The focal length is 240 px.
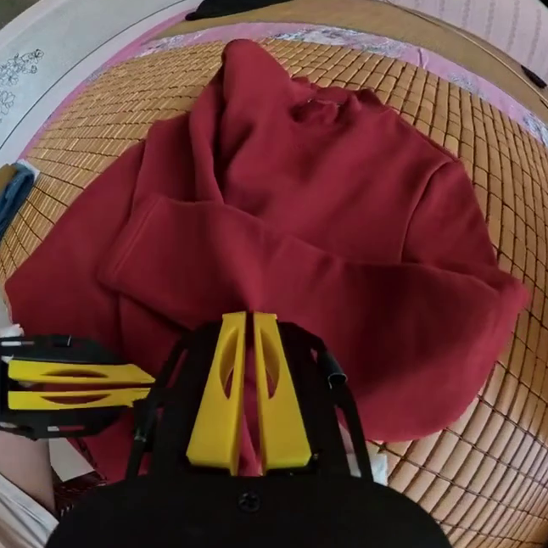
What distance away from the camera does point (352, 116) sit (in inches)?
10.28

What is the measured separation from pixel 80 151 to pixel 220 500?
619 millimetres

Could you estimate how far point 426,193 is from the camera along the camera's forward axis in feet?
0.707

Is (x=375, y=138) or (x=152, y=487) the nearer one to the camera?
(x=152, y=487)

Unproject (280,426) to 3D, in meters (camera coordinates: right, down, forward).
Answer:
(0.003, 0.044, 0.060)

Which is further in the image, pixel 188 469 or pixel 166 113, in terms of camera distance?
pixel 166 113

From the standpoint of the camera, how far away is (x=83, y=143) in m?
0.386

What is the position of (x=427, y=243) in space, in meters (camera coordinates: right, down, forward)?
(0.144, -0.033, 0.200)

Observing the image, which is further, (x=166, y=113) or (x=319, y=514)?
(x=166, y=113)

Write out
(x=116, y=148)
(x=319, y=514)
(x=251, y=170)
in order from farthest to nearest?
(x=116, y=148)
(x=251, y=170)
(x=319, y=514)

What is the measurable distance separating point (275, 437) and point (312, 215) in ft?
0.603

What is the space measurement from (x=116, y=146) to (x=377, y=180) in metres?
0.420

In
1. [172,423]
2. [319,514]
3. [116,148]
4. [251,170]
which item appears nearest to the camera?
[319,514]

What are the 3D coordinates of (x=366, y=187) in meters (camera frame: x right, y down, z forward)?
(0.092, -0.086, 0.222)

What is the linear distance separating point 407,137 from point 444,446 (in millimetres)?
330

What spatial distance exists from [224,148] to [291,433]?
26.1 centimetres

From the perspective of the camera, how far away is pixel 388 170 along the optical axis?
0.758 feet

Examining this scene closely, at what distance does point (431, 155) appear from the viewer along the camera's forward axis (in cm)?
23.2

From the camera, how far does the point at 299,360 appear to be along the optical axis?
0.086m

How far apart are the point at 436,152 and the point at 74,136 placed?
74.6cm

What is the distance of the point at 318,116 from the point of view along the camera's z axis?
10.50 inches

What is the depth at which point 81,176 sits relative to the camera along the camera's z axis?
33.5cm

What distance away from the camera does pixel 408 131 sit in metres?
0.251
